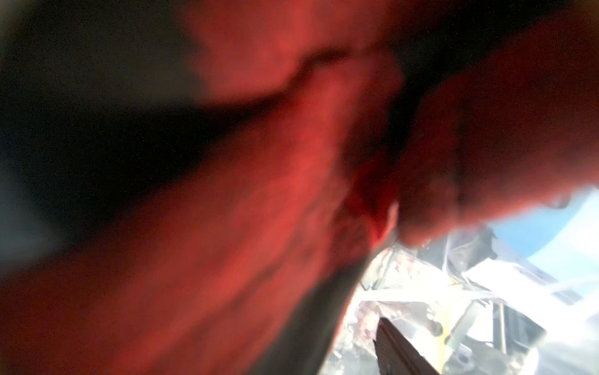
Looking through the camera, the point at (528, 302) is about 286 mm away.
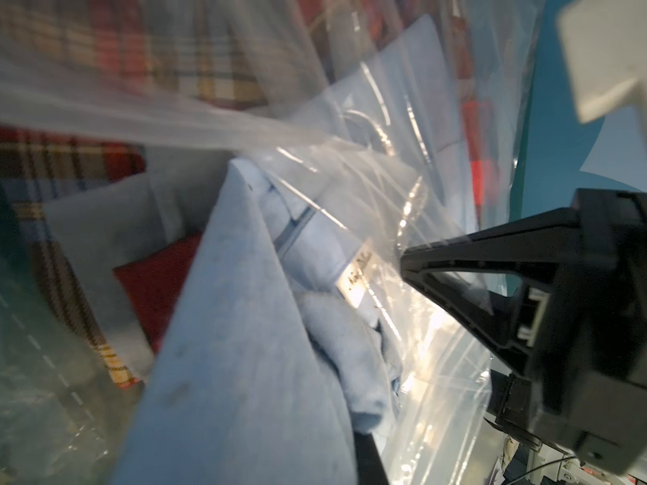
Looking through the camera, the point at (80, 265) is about 100 mm away.
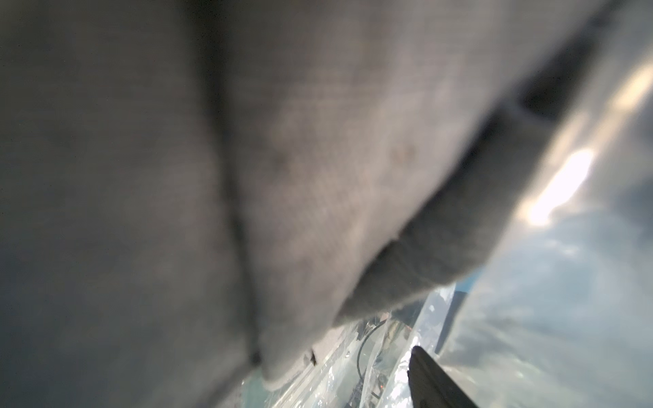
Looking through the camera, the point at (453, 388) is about 68 mm away.
